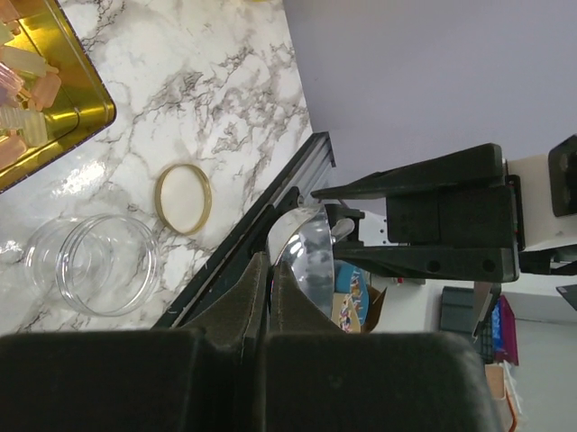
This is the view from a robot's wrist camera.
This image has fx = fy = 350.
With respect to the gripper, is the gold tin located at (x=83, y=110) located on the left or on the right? Left.
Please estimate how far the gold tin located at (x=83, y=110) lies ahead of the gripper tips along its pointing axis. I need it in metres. ~0.177m.
